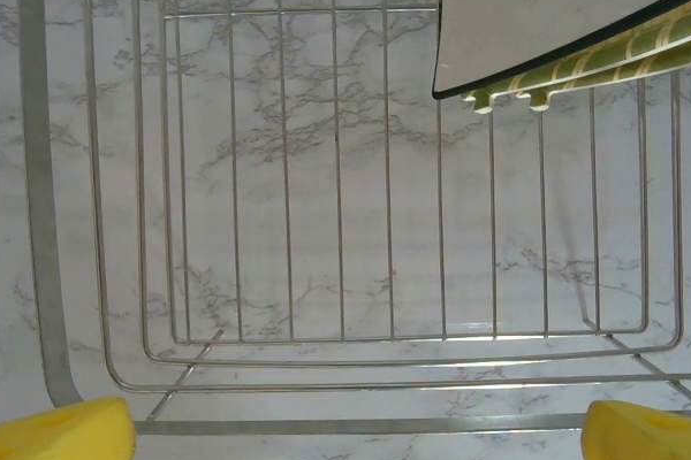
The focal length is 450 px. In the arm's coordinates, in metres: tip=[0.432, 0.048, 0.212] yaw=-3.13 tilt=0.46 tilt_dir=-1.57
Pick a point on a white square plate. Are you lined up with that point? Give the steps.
White square plate: pixel (529, 27)
Where the gripper would land: (359, 312)
Offset right in the image ≈ 0.078 m
Offset up in the image ≈ 0.140 m
Image right, in the arm's axes = (cos(yaw), sin(yaw)) = (cos(-3.13), sin(-3.13)) = (-1.000, -0.012)
Image up, in the arm's axes = (-sin(yaw), cos(yaw)) = (0.012, -1.000)
Move = offset right * image right + offset up * image up = 0.078 * (-1.000, -0.012) + 0.140 * (0.012, -1.000) = (-0.076, -0.141) m
Goal = tip + move = (0.432, 0.048) + (-0.076, -0.141) = (0.356, -0.093) m
Distance to move = sqrt((-0.076)^2 + (-0.141)^2) = 0.160 m
Lined up (within 0.02 m)? 0.160 >= 0.02, so no
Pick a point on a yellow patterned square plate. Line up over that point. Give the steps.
Yellow patterned square plate: pixel (632, 54)
Where the gripper would land: (359, 312)
Offset right in the image ≈ 0.113 m
Offset up in the image ≈ 0.119 m
Image right, in the arm's axes = (cos(yaw), sin(yaw)) = (cos(-3.13), sin(-3.13)) = (-1.000, -0.012)
Image up, in the arm's axes = (-sin(yaw), cos(yaw)) = (0.012, -1.000)
Move = offset right * image right + offset up * image up = 0.113 * (-1.000, -0.012) + 0.119 * (0.012, -1.000) = (-0.112, -0.120) m
Goal = tip + move = (0.432, 0.048) + (-0.112, -0.120) = (0.320, -0.072) m
Distance to move = sqrt((-0.112)^2 + (-0.120)^2) = 0.164 m
Lined up before the move (within 0.02 m)? 0.164 >= 0.02, so no
